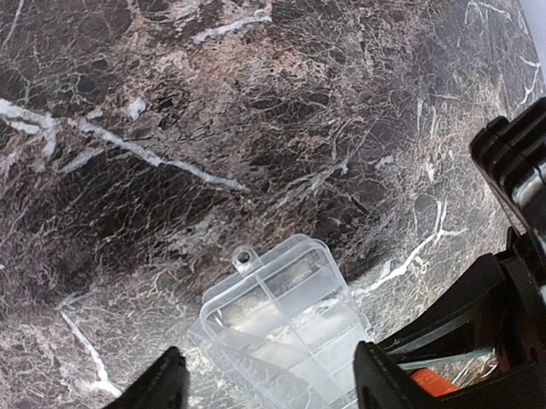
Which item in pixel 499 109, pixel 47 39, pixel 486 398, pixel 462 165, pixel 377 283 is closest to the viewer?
pixel 486 398

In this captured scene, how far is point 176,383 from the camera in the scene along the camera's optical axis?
0.080 m

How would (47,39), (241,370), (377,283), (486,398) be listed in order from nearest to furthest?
(486,398), (47,39), (241,370), (377,283)

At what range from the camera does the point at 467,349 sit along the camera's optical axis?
0.117 meters

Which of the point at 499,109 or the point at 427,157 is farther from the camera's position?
the point at 499,109

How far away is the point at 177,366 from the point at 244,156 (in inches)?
3.61

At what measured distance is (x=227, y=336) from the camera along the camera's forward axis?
139 mm

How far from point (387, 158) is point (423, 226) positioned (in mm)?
60

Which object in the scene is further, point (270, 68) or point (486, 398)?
point (270, 68)

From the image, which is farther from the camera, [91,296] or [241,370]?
[241,370]

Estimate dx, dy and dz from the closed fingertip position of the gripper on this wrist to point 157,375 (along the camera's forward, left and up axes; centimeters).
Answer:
(-2.3, 3.3, 0.6)

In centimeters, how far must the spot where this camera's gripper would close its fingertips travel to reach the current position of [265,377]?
7.1

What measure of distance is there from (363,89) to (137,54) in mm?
120

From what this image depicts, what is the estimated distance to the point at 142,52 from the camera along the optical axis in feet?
0.357

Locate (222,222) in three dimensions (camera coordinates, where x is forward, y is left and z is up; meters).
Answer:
(0.132, 0.020, -0.008)

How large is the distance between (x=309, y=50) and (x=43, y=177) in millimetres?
141

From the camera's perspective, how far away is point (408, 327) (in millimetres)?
115

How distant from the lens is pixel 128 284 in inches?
4.68

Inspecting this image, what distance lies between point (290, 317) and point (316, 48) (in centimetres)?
14.5

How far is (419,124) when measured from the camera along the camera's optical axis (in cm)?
17.2

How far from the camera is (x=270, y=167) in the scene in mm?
137

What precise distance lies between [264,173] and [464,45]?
0.727ft

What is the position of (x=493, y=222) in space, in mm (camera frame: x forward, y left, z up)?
(229, -226, -17)

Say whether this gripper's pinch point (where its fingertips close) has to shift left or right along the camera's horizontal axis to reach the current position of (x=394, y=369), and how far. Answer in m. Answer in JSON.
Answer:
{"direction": "right", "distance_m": 0.034}

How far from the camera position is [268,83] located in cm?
13.2

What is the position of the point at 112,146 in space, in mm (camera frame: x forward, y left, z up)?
(110, 65, 25)

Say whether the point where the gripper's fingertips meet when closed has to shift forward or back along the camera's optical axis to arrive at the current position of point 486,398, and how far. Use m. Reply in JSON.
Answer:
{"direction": "back", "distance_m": 0.026}
